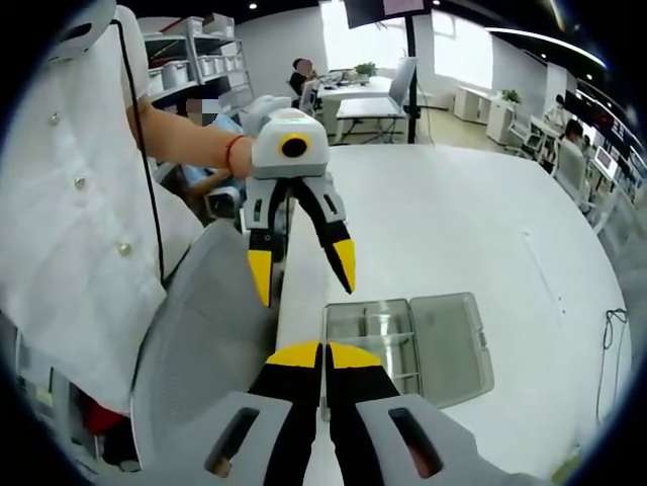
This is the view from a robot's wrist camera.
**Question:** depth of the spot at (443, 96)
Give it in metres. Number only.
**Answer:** 3.253

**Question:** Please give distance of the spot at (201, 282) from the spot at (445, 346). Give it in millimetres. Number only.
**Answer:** 346

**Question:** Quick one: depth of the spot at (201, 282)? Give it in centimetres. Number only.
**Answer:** 25.4

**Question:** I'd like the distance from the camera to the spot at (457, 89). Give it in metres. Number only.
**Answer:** 2.878

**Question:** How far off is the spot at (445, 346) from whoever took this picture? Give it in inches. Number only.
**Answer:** 9.4

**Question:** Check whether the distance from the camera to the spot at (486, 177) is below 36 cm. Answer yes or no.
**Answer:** No.

